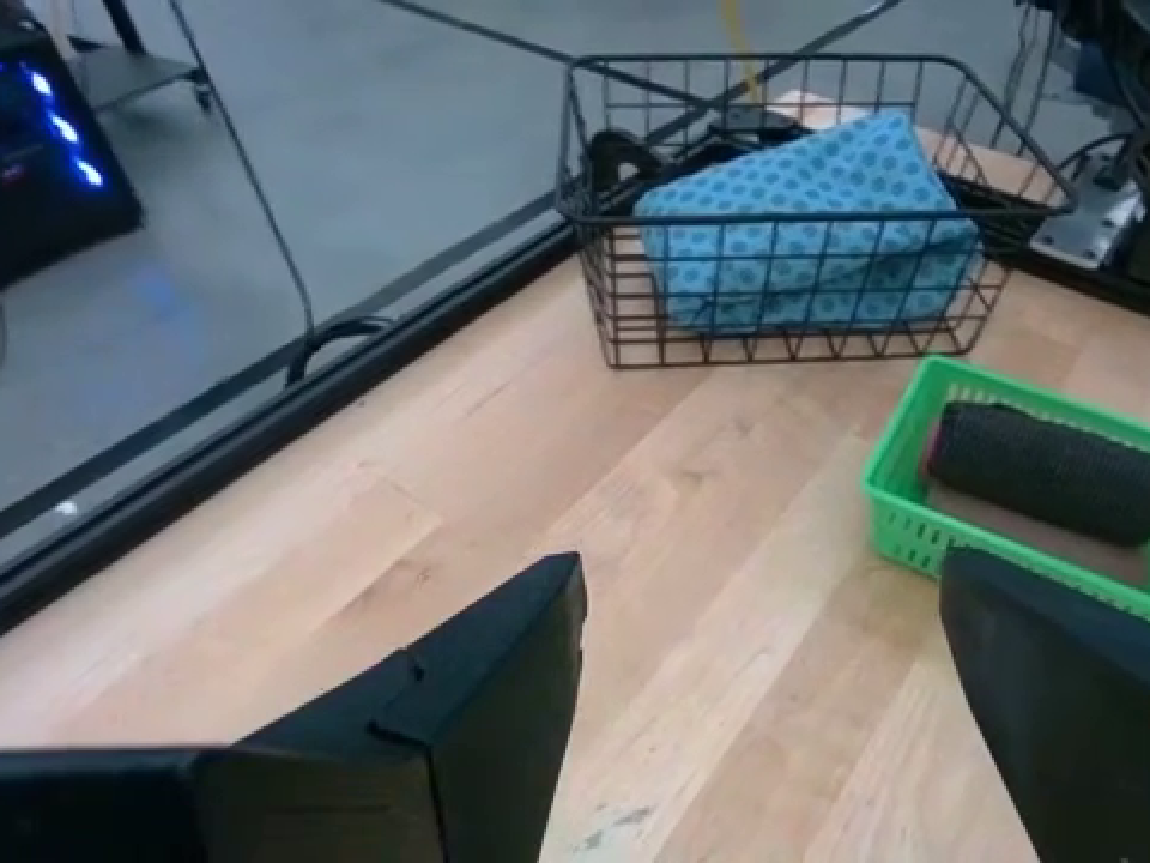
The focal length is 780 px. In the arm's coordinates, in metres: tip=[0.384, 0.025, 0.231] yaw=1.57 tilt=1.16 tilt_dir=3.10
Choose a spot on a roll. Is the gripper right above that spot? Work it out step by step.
Roll: pixel (1052, 468)
Going straight down, the gripper lands: below the picture
Gap right in the picture ~ 0.170 m
Gap up in the picture ~ 0.186 m
Picture right, in the arm's axes = (cos(yaw), sin(yaw)) = (cos(1.57), sin(1.57)) = (0.001, 1.000)
Picture up, in the arm's axes = (-sin(yaw), cos(yaw)) = (-1.000, 0.001)
Move = gap right * picture right + gap up * picture up = 0.170 * (0.001, 1.000) + 0.186 * (-1.000, 0.001) = (-0.186, 0.170) m
Goal = tip + move = (0.384, 0.025) + (-0.186, 0.170) = (0.198, 0.195) m
Distance to move = sqrt((-0.186)**2 + 0.170**2) = 0.252 m
Lined up (within 0.02 m)? 0.252 >= 0.02, so no
